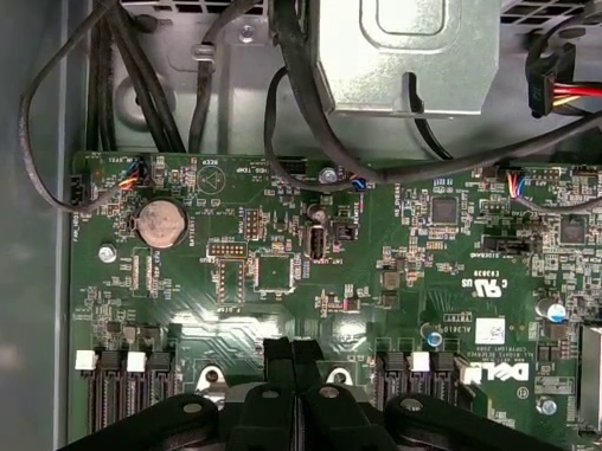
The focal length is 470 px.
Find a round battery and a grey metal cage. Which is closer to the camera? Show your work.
Round battery: pixel (160, 223), depth ≈ 19.7 cm
Grey metal cage: pixel (405, 5), depth ≈ 12.2 cm
Comparison: 12.2 < 19.7
Answer: grey metal cage
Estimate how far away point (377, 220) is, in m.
0.205
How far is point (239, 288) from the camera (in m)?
0.204
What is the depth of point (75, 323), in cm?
20.3
